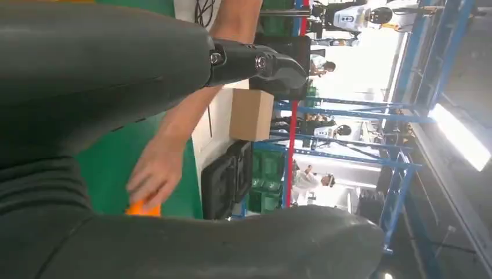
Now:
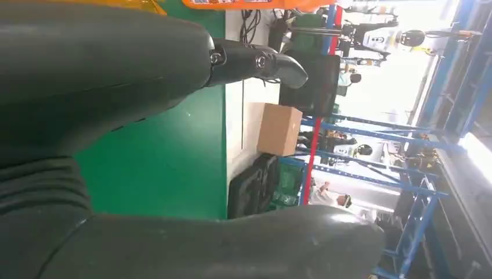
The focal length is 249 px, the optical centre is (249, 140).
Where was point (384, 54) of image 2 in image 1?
[355, 34]
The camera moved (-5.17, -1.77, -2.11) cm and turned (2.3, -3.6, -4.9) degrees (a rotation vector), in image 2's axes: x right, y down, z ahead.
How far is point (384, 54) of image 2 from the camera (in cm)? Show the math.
Match in image 1: (355, 34)
Lens distortion: small
Without the rotation = (355, 34) rotated by (-2.3, 3.6, 4.9) degrees = (381, 53)
Shift in x = 381 - 384 = -3 px, too small to triangulate
Estimated depth ≈ 291.3 cm
